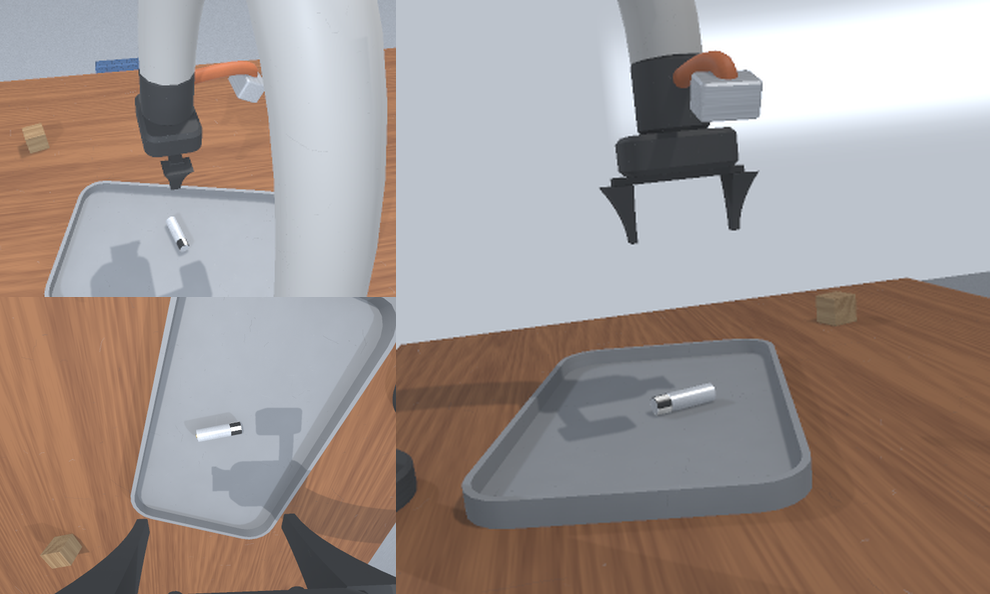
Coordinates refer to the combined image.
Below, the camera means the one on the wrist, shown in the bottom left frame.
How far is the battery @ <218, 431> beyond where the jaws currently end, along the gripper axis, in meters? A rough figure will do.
0.12 m

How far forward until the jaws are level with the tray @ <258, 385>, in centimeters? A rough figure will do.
13 cm

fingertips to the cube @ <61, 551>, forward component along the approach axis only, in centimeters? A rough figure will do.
11 cm

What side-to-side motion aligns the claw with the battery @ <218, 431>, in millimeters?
16 mm right

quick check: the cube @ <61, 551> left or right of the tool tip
Left

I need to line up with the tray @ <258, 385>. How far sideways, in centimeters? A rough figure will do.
6 cm right

